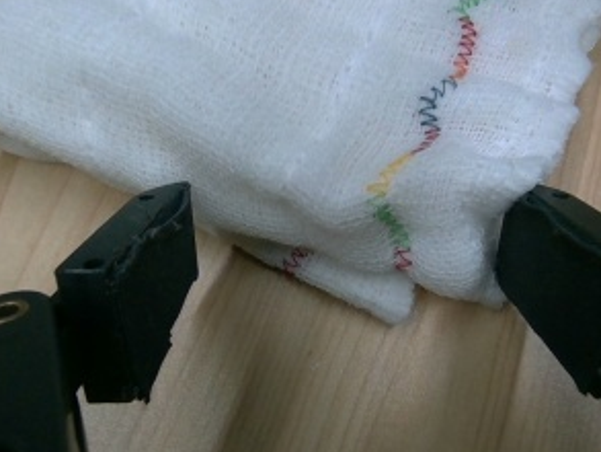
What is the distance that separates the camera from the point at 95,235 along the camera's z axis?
72 millimetres

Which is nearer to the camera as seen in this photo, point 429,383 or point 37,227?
point 429,383

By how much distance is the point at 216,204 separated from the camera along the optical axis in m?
0.096

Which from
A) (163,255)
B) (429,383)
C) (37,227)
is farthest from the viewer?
(37,227)

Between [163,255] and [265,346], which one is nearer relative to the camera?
[163,255]

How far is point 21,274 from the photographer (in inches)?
4.54

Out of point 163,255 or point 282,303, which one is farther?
point 282,303

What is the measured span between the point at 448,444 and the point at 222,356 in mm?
53

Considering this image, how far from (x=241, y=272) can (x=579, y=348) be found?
2.87 inches

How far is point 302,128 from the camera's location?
0.302ft

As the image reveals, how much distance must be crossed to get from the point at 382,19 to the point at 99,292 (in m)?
0.087

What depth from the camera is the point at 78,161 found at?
3.84 inches

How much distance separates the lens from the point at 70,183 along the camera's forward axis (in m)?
0.124

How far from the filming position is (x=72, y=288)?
6.4 centimetres

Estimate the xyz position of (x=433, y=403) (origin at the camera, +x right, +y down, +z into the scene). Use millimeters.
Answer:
(29, 39, 97)

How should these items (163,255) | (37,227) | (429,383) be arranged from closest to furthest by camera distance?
(163,255) < (429,383) < (37,227)

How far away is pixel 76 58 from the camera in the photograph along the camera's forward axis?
9.2 cm

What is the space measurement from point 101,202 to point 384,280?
0.078 meters

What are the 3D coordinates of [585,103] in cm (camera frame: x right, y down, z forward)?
(8.0, -3.4, 12.0)

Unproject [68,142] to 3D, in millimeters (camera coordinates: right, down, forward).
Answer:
(-49, -18, 96)

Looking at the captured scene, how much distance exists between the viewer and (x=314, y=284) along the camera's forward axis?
10.4 centimetres
